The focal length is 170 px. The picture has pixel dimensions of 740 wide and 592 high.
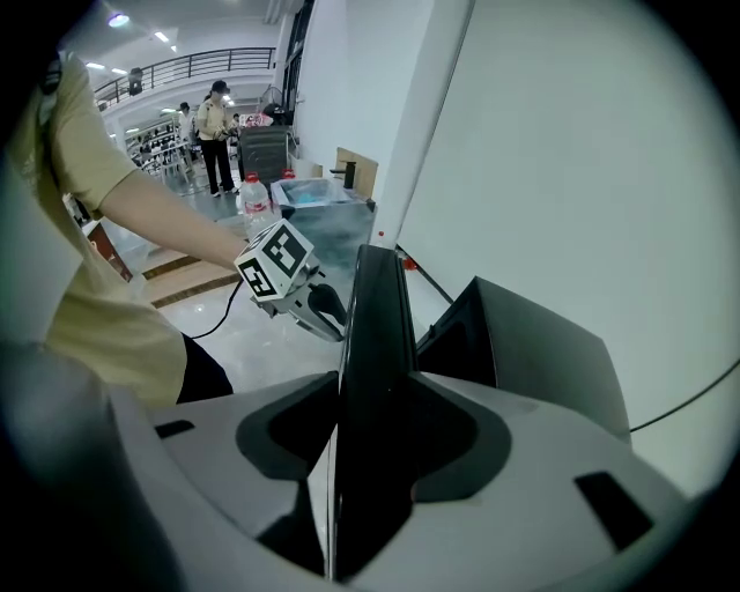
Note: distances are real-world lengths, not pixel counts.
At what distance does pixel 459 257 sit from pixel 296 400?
3.202ft

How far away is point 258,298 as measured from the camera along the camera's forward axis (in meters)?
0.217

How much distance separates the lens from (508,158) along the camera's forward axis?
50.6cm

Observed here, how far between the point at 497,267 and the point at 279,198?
1.139 m

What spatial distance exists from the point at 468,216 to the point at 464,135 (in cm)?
39.9

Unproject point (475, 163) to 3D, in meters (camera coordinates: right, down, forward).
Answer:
(0.470, -0.571, 0.627)

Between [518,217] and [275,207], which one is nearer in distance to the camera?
[518,217]

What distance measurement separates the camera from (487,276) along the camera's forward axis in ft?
2.519

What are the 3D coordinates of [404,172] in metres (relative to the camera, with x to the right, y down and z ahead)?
(0.181, -0.661, 0.883)

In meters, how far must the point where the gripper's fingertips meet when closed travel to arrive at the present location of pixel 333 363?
1.148

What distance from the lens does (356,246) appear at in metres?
1.150

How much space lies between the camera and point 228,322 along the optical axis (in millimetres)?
1125

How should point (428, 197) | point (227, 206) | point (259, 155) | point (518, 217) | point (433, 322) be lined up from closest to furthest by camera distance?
point (518, 217) → point (428, 197) → point (433, 322) → point (259, 155) → point (227, 206)

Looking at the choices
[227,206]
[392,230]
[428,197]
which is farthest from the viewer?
[227,206]

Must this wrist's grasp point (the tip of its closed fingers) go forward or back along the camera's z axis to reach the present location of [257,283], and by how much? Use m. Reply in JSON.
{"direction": "forward", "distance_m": 0.094}

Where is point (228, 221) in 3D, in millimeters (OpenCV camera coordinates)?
(-1615, -760, 1570)

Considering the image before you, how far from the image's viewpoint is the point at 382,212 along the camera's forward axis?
1.024 metres

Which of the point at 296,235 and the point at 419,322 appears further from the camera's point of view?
the point at 419,322

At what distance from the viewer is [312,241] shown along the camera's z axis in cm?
92.7

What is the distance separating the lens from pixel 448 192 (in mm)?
807

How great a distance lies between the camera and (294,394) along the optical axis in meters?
0.073

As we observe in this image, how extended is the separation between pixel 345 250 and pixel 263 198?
3.476 ft

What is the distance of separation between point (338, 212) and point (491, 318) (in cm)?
90.4

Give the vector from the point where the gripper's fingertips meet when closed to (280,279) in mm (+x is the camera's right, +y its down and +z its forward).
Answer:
(-102, -65, 87)

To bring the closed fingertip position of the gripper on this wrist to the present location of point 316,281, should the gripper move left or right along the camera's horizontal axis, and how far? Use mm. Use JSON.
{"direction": "left", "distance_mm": 85}

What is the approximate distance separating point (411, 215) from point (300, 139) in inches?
89.26

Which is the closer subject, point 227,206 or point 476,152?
point 476,152
